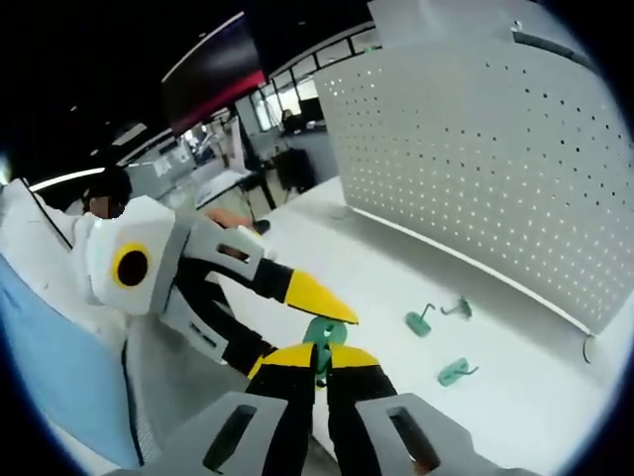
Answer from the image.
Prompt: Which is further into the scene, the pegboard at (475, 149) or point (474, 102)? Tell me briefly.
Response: The pegboard at (475, 149) lies farther out.

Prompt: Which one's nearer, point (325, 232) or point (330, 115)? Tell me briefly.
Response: Point (330, 115), I think.

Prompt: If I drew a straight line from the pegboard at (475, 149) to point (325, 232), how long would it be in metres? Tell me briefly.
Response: Looks like 0.386 m.

